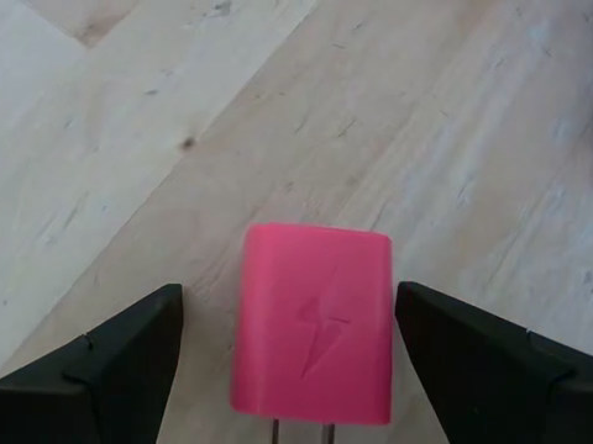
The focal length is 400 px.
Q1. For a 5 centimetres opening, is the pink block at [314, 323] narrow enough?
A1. Yes.

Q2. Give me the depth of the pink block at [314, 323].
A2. It's roughly 79 millimetres from the lens.

